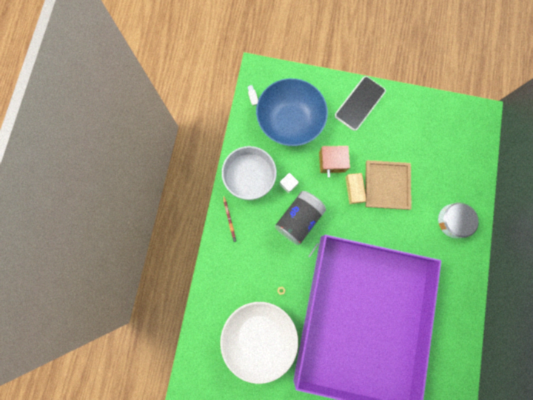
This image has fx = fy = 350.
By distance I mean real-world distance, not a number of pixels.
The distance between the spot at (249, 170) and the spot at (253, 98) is 19.1 cm.
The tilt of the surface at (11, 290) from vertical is 0 deg.
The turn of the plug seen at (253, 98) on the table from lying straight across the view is 73 deg.
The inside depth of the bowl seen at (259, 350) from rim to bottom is 4.6 cm.
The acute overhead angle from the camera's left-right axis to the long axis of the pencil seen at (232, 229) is 75 deg.
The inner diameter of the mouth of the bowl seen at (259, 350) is 16.3 cm.
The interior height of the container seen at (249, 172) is 4.3 cm.
